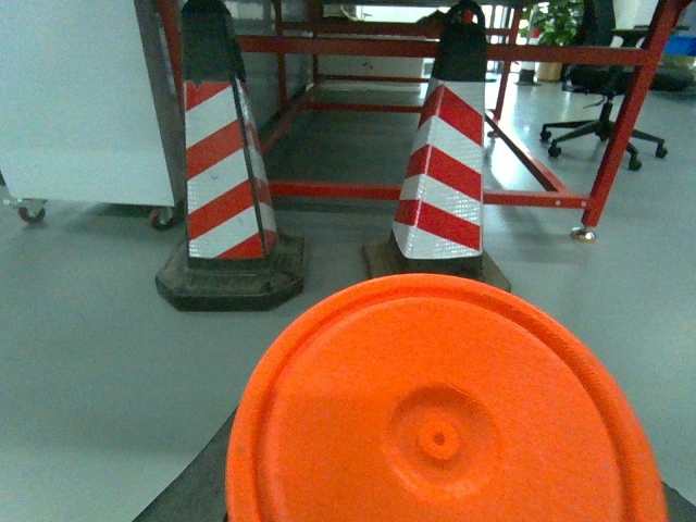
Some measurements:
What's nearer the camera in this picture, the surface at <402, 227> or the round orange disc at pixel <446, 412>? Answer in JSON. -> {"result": "round orange disc at pixel <446, 412>"}
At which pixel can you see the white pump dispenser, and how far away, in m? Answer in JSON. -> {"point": null, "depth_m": null}
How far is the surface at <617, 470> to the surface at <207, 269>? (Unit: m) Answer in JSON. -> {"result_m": 1.095}
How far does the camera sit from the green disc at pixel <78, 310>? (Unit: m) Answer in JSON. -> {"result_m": null}
